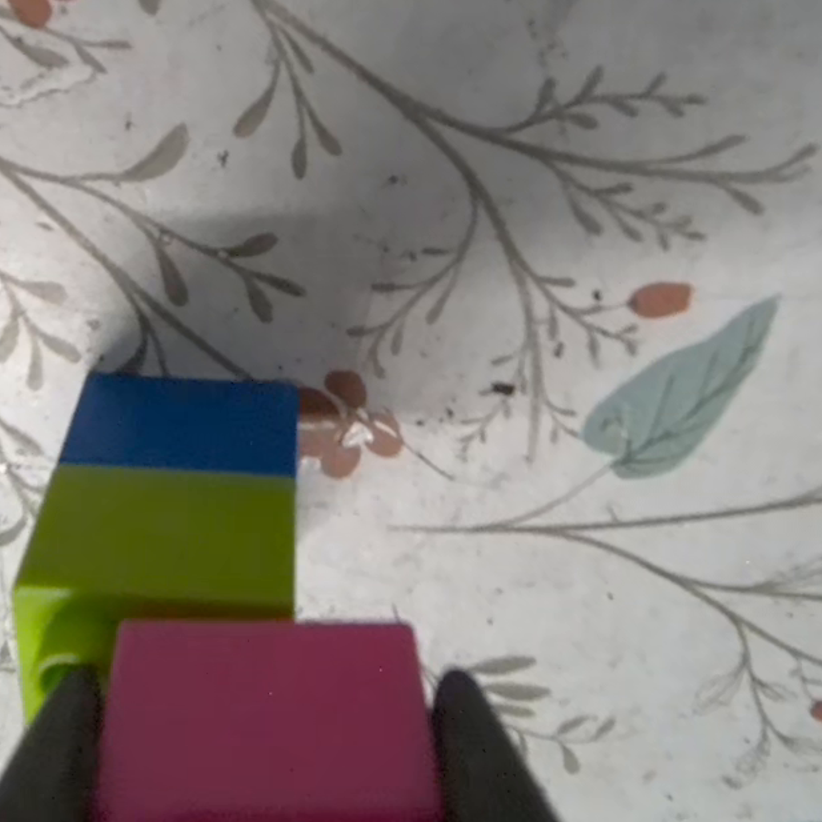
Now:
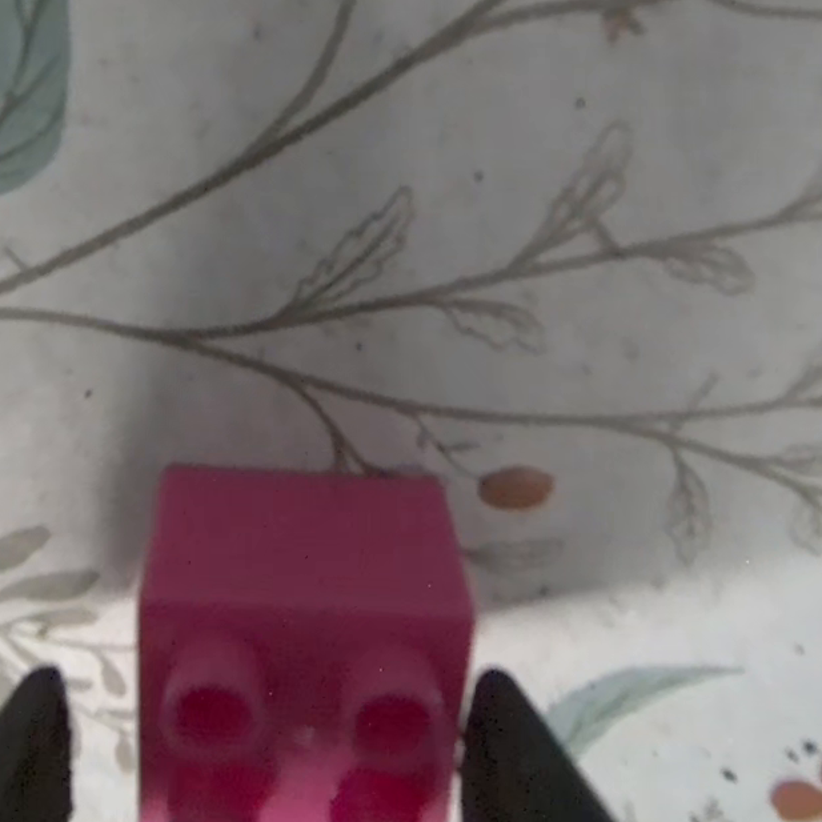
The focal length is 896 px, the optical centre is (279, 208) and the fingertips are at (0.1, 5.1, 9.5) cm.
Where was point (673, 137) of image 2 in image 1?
out of view
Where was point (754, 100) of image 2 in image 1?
out of view
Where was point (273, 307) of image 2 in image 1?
[751, 581]
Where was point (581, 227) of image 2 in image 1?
out of view
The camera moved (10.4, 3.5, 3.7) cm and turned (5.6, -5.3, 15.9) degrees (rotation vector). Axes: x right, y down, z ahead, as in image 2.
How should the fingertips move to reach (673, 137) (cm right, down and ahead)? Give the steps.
Same point in image 1: out of view, so can't triangulate
Depth by eye ≈ 8.8 cm
Right of the camera = (x − centre x) × depth ÷ focal length = (673 − 279) × 8.8 ÷ 896 = 3.9 cm
Down from the camera = (y − centre y) × depth ÷ focal length = (137 − 208) × 8.8 ÷ 896 = -0.7 cm
From the fingertips = (right, down, depth) − fingertips = (3.9, -0.7, 8.8) − (0.1, 5.1, 9.5) = (3.8, -5.8, -0.7) cm
If I closed now, would that point be between the fingertips? no
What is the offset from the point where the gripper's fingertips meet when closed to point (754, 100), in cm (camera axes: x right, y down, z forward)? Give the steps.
Same point in image 1: out of view, so can't triangulate
Depth by eye ≈ 8.7 cm
Right of the camera = (x − centre x) × depth ÷ focal length = (754 − 279) × 8.7 ÷ 896 = 4.6 cm
Down from the camera = (y − centre y) × depth ÷ focal length = (100 − 208) × 8.7 ÷ 896 = -1.0 cm
From the fingertips = (right, down, depth) − fingertips = (4.6, -1.0, 8.7) − (0.1, 5.1, 9.5) = (4.5, -6.1, -0.8) cm
If I closed now, would that point be between the fingertips? no
